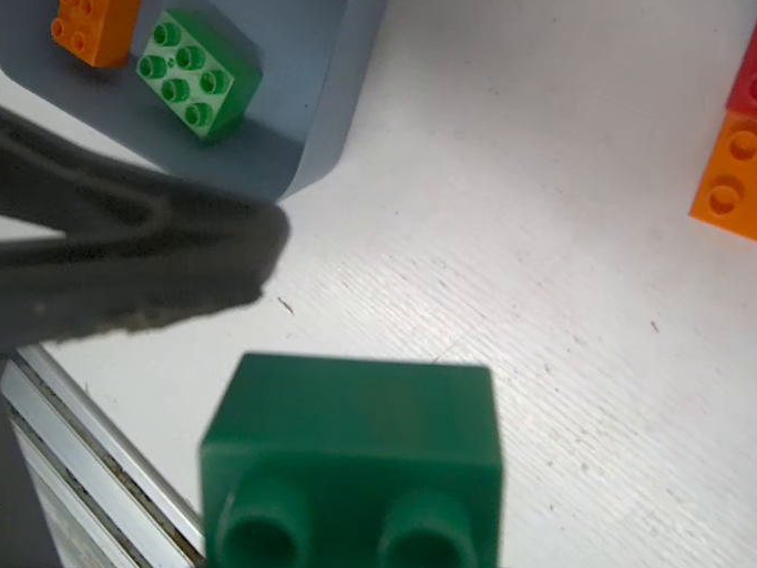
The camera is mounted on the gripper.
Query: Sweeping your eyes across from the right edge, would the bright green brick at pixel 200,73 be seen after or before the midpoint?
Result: After
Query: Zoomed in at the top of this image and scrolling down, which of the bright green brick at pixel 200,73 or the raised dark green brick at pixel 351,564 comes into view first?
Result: The bright green brick
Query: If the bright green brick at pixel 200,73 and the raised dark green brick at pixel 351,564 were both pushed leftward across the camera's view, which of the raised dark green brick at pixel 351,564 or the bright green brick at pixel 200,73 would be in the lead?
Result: The bright green brick
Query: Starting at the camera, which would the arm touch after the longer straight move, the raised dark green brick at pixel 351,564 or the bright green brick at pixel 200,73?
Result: The bright green brick
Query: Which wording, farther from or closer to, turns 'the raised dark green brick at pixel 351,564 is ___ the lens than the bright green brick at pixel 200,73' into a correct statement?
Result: Closer to
